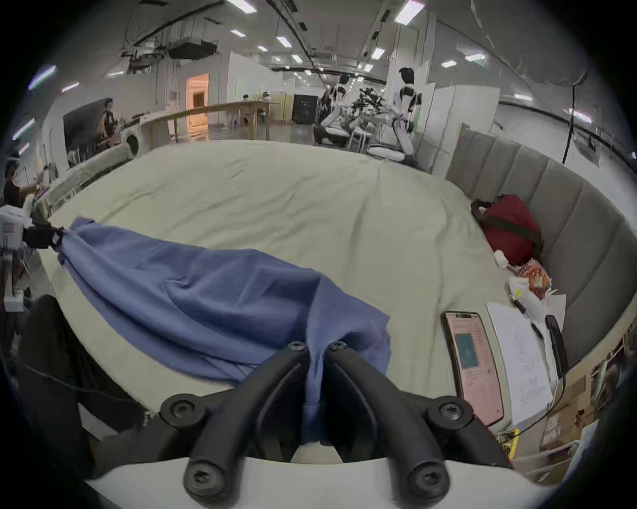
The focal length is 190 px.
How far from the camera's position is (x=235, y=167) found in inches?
20.00

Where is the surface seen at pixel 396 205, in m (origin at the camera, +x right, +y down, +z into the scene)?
(0.194, -0.122, 0.433)

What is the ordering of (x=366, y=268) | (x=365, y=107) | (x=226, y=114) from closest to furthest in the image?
(x=366, y=268) < (x=365, y=107) < (x=226, y=114)

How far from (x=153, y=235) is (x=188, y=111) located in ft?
7.05

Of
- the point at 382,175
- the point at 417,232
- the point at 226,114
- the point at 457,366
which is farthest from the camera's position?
the point at 226,114

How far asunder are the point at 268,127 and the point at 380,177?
2.13 m

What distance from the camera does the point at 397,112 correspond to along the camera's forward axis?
164.6 cm

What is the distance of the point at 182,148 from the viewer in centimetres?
80.2

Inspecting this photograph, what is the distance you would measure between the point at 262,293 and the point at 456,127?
10.937ft

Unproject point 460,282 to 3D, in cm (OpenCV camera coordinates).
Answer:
(23.9, 4.8, 25.8)

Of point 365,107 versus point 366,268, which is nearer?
point 366,268

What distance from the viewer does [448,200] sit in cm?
56.8

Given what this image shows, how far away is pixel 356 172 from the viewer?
0.61m

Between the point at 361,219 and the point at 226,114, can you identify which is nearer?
the point at 361,219

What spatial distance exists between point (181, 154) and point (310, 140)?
3.74m

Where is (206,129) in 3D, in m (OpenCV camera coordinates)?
(-4.163, -4.649, 5.165)

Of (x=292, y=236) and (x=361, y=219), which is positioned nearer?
(x=292, y=236)

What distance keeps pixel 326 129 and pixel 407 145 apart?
1.77 metres

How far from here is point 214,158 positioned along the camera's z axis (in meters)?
0.59

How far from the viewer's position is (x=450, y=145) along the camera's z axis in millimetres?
2100

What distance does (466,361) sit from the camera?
151 mm

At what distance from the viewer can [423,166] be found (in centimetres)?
289.4

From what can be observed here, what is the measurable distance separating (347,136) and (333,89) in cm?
99.7
